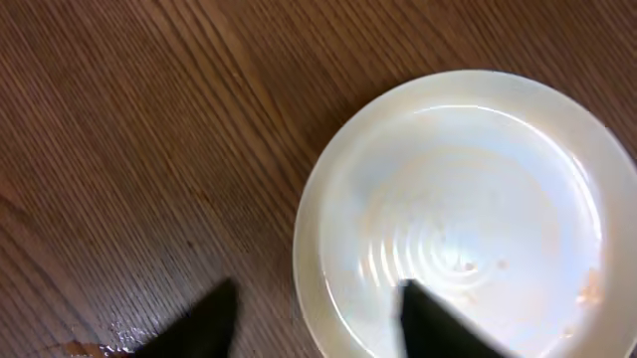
the spot at x=387, y=22 camera range (inches): 7.9
the spot at x=529, y=117 z-depth (inches): 7.3
the spot at x=153, y=135 depth value (inches): 7.7
